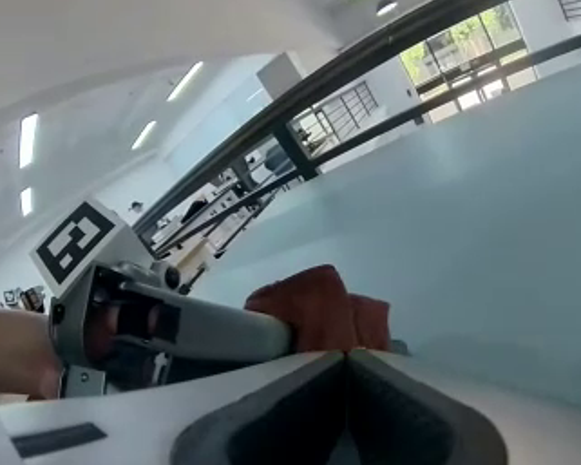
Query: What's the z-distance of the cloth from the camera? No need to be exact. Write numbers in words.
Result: sixteen centimetres
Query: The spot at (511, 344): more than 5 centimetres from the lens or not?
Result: yes
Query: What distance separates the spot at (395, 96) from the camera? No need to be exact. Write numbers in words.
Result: five hundred seventy-five centimetres
